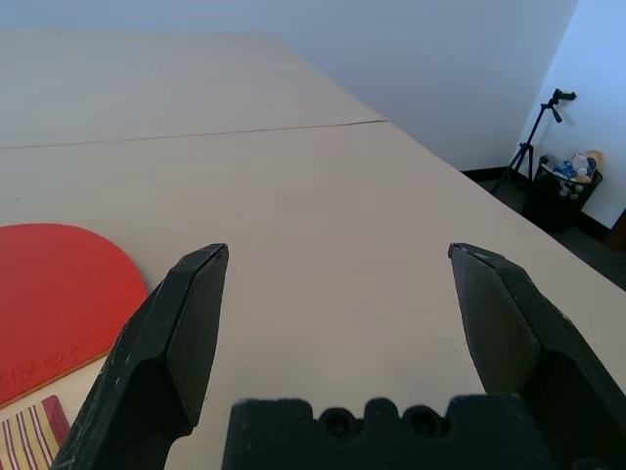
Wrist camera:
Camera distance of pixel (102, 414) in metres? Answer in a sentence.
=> The estimated depth of pixel (102, 414) from the camera is 0.060 meters.
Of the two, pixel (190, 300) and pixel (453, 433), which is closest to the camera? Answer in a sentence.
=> Looking at pixel (190, 300) and pixel (453, 433), the camera sits closer to pixel (453, 433).
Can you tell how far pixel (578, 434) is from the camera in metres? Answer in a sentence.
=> From where the picture was taken, pixel (578, 434) is about 0.071 meters away.
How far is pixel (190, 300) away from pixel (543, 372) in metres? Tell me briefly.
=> Straight-line distance, pixel (190, 300) to pixel (543, 372): 0.076 meters.
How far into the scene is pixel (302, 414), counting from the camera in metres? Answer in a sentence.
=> Pixel (302, 414) sits 0.064 meters from the camera.
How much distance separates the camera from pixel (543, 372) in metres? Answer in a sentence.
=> In this image, the depth of pixel (543, 372) is roughly 0.079 meters.
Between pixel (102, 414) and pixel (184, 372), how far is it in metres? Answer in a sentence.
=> The estimated distance from pixel (102, 414) to pixel (184, 372) is 0.020 meters.
